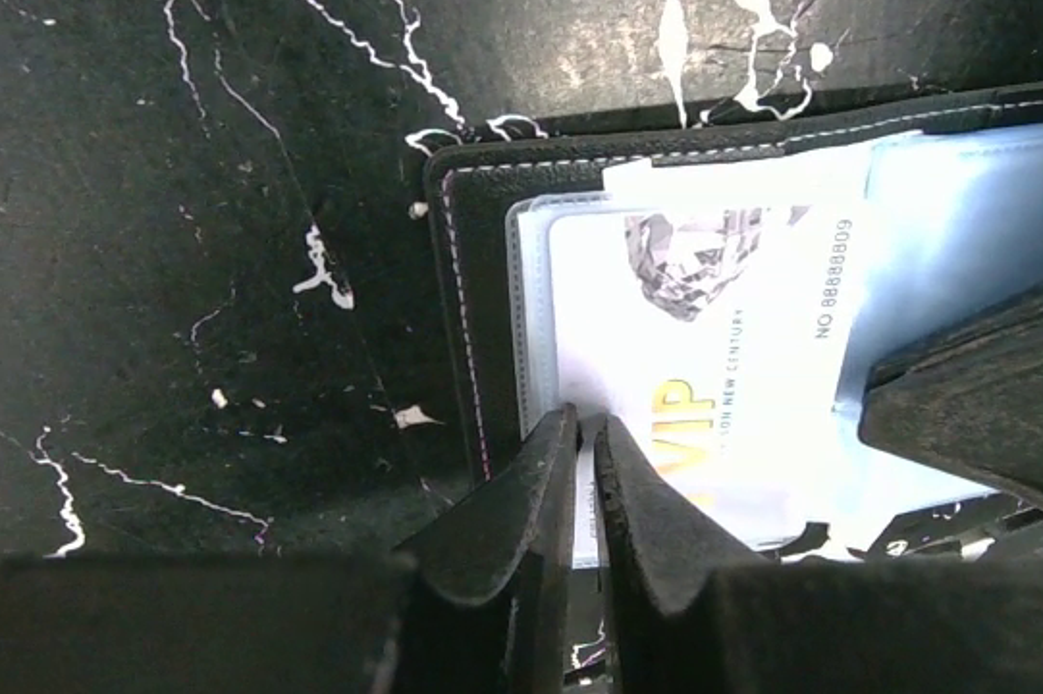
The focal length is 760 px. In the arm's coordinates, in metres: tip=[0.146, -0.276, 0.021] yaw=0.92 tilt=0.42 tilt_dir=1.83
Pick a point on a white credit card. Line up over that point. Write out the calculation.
White credit card: pixel (741, 349)
Going straight down, the gripper lands at: (574, 409)
Offset right in the picture ≈ 0.030 m
Offset up in the picture ≈ 0.017 m
Picture right, in the arm's axes = (cos(yaw), sin(yaw)) = (cos(0.92), sin(0.92)) = (0.606, 0.796)
Picture up, in the arm's axes = (-sin(yaw), cos(yaw)) = (-0.796, 0.606)
Move = offset right * picture right + offset up * picture up = 0.030 * (0.606, 0.796) + 0.017 * (-0.796, 0.606) = (0.005, 0.034) m
Target = tip + move = (0.146, -0.276) + (0.005, 0.034) = (0.151, -0.242) m
Distance to move = sqrt(0.005^2 + 0.034^2) = 0.034 m
Lined up before moving (within 0.02 m)? 0.034 >= 0.02, so no
